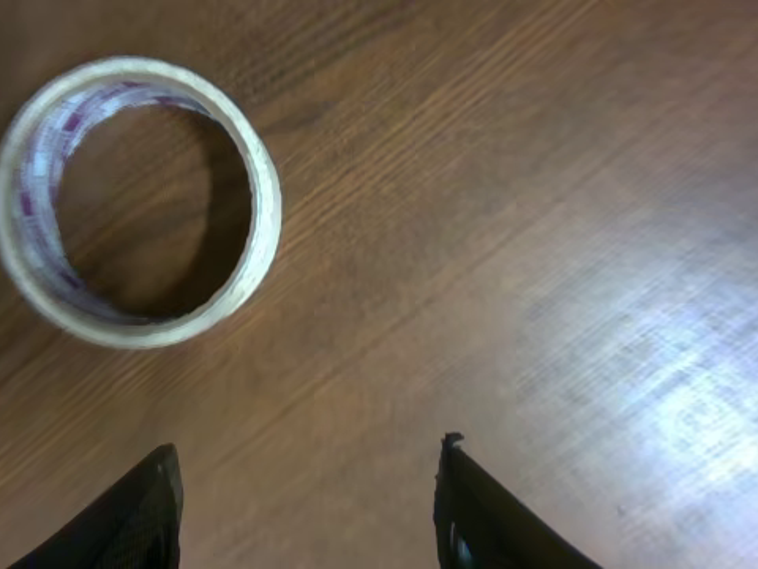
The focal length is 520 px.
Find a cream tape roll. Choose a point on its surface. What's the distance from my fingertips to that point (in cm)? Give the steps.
Where the fingertips would meet: pixel (308, 472), depth ≈ 9.5 cm
Cream tape roll: pixel (116, 84), depth ≈ 16.2 cm
Forward = object depth - fingertip depth = 16.2 - 9.5 = 6.7 cm
Right of the fingertips ≈ -6.1 cm
Down from the fingertips ≈ -9.8 cm
Straight-line distance = √(forward² + right² + down²) = √(6.7² + (-6.1)² + (-9.8)²) = 13.3 cm
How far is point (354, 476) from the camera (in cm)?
18.8
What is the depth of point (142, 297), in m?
0.188
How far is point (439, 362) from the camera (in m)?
0.184
